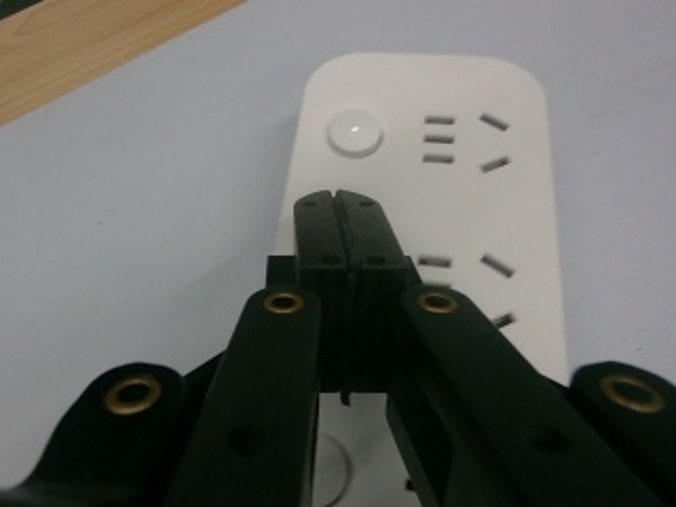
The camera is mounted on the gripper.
### How far are pixel (567, 85) and pixel (189, 159) from each other?
(A) 29 centimetres
(B) 14 centimetres
B

### In this picture, how far from the camera is pixel (567, 85)?
(A) 17 centimetres
(B) 10 centimetres
(C) 30 centimetres
(D) 6 centimetres
A

### From the camera's point of view, is pixel (163, 233) or pixel (377, 486) farther away?
(A) pixel (377, 486)
(B) pixel (163, 233)
B

### distance from camera to pixel (353, 47)?
(A) 30 centimetres
(B) 18 centimetres
B

### How far is pixel (391, 320) from pixel (353, 47)?
(A) 14 centimetres
(B) 4 centimetres
(C) 8 centimetres
(D) 27 centimetres
A

### hey which is further back, pixel (189, 159) or pixel (391, 320)
(A) pixel (391, 320)
(B) pixel (189, 159)
B

### What distance separates pixel (398, 282) from the camera?
(A) 8 centimetres
(B) 13 centimetres
A

